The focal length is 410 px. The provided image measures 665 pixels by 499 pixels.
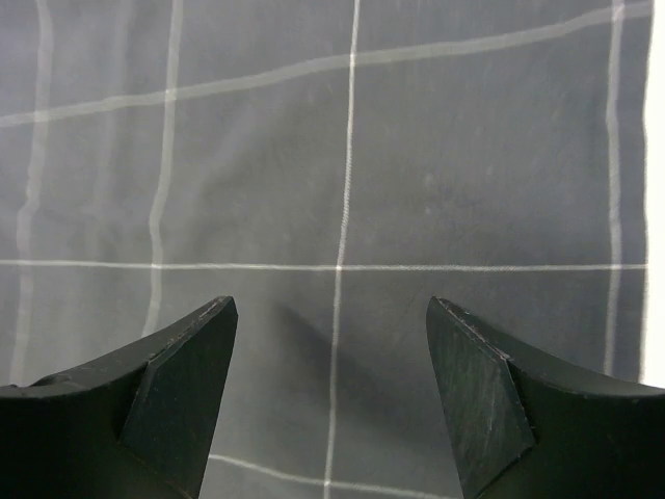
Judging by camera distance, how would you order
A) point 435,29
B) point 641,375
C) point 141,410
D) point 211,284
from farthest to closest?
point 211,284 → point 435,29 → point 641,375 → point 141,410

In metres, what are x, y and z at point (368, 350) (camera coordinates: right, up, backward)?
(0.016, -0.041, -0.162)

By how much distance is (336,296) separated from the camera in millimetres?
168

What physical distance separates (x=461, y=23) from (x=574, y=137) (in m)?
0.061

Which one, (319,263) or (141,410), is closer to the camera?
(141,410)

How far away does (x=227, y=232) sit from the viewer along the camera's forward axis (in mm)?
186

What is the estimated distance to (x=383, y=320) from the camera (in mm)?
161

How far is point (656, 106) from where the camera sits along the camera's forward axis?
136mm

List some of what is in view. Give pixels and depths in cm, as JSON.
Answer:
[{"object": "placemat", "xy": [343, 156], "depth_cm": 17.0}]

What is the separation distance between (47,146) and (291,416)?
0.201 m

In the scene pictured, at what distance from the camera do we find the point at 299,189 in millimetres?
176

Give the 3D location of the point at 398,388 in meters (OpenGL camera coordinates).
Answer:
(0.027, -0.054, -0.158)

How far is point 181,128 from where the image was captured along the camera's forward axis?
7.80 inches

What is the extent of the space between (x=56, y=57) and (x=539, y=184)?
26.2 centimetres

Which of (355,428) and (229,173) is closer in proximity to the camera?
(355,428)

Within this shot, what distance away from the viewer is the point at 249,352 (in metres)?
0.179

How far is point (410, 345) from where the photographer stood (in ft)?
0.515

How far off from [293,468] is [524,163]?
151 millimetres
